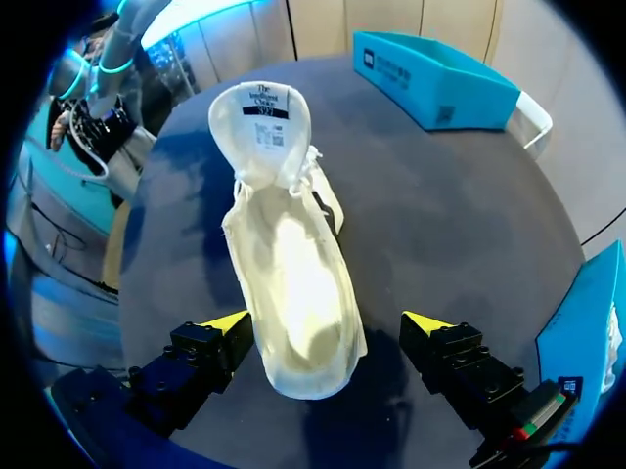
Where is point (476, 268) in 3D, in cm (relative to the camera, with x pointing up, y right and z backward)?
(-3.5, 19.0, -21.0)

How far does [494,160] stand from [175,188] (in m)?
0.620

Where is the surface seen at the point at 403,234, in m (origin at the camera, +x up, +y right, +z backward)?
(0.007, 0.092, -0.236)

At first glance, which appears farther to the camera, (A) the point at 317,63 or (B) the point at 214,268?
(A) the point at 317,63

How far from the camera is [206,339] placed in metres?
0.066

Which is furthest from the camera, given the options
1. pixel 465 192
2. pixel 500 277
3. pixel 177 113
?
pixel 177 113

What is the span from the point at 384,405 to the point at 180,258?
0.321 meters

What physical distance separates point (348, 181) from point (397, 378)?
0.827 feet

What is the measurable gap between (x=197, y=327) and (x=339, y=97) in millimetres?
483

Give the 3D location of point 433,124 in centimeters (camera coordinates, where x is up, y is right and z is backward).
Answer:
(21.7, 20.0, -30.4)

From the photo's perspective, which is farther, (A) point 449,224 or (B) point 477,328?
(A) point 449,224

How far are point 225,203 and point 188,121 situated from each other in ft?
1.343

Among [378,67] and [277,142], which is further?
[378,67]

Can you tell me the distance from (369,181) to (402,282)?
14.3cm

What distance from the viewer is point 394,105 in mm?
359

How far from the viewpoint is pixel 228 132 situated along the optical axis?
0.118 meters

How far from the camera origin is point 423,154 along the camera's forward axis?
290 mm

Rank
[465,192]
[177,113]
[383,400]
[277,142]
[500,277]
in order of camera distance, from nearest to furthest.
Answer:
[277,142]
[383,400]
[500,277]
[465,192]
[177,113]

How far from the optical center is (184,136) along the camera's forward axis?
1.260ft

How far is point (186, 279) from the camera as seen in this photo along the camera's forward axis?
0.229 metres

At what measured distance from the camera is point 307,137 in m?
0.123

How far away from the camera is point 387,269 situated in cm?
22.1

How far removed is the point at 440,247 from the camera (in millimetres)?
225
